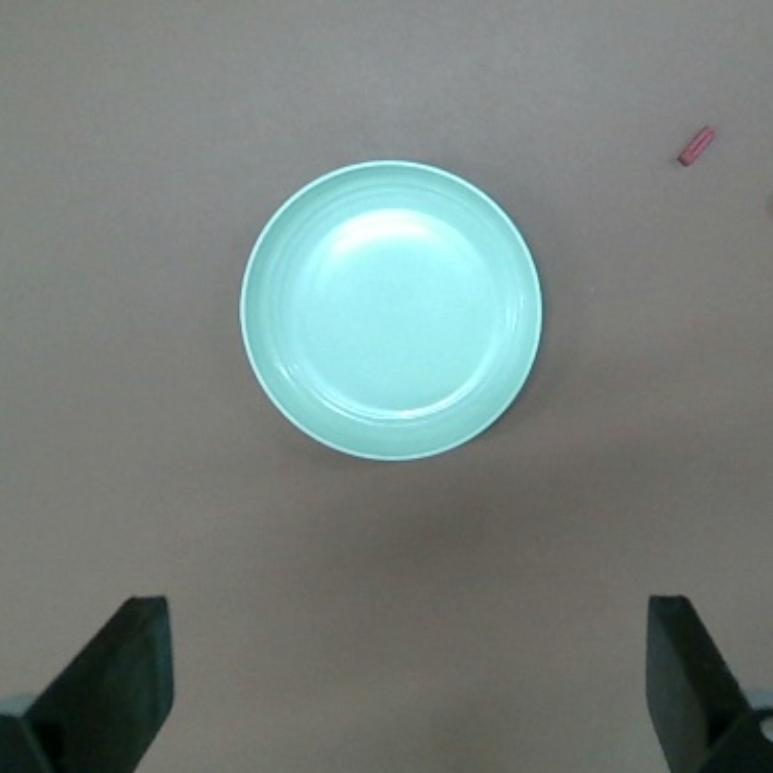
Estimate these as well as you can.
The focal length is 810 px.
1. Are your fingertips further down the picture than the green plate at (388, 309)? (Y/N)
Y.
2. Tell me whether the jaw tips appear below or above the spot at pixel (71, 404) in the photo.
The jaw tips appear below the spot at pixel (71, 404) in the photo.
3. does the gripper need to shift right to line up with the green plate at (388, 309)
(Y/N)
N.
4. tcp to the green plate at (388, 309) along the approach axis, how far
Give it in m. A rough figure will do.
That'd be 0.39 metres.
